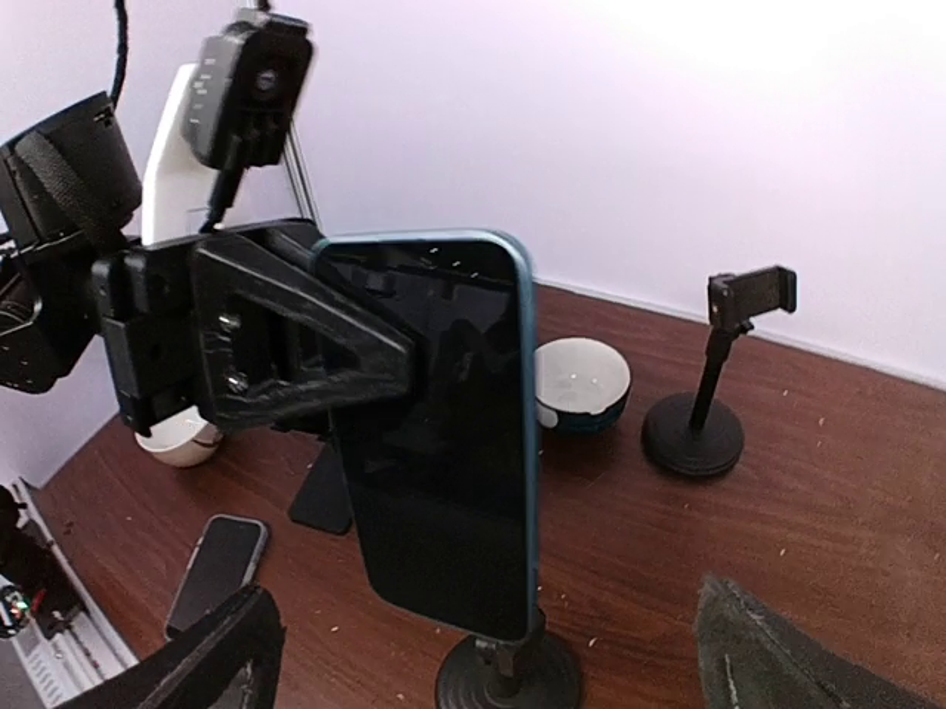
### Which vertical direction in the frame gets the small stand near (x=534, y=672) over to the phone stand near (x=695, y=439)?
Up.

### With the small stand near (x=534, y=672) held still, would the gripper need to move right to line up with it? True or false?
True.

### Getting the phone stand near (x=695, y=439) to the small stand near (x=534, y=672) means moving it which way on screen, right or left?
Left.

